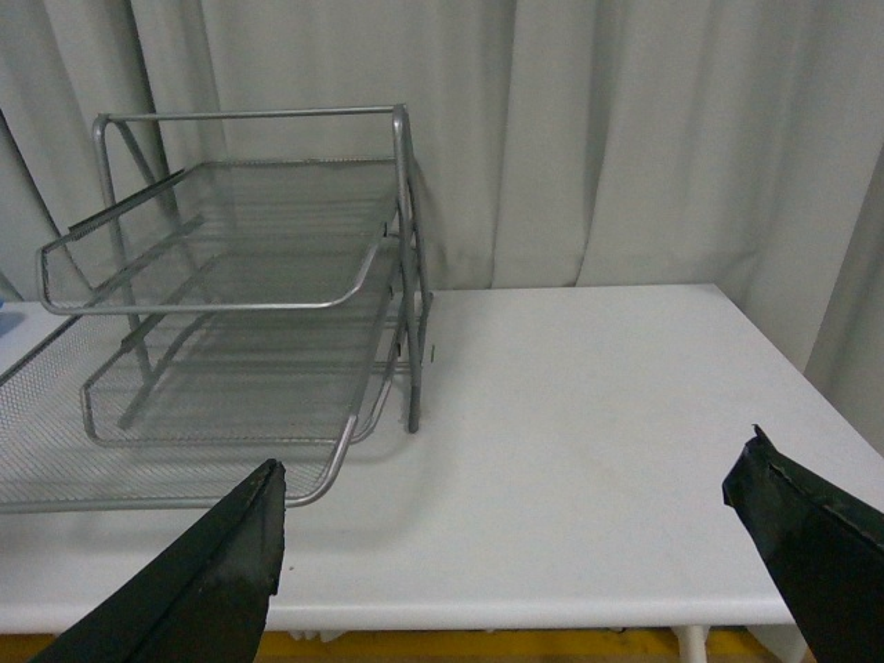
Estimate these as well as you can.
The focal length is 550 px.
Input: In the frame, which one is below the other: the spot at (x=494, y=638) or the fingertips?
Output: The spot at (x=494, y=638)
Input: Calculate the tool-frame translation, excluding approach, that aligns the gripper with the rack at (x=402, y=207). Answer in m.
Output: Left: 0.045 meters / down: 0.076 meters
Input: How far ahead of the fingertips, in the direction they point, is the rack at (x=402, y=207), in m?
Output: 0.409 meters
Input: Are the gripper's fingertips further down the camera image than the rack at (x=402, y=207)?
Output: Yes
